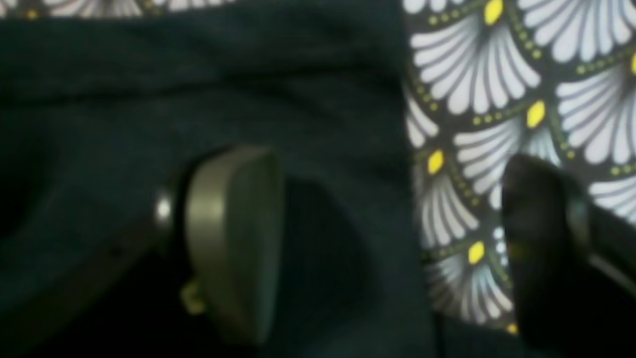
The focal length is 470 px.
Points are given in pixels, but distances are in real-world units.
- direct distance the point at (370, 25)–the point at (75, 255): 9.7 cm
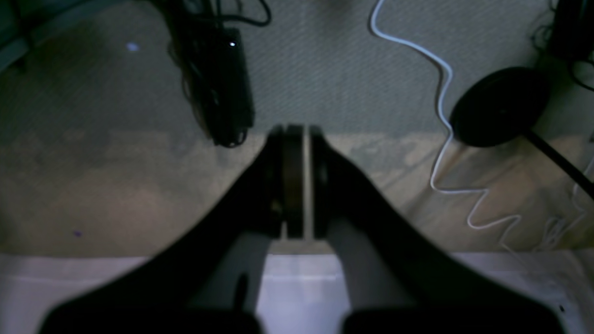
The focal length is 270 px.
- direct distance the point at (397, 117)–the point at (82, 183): 88.6 cm
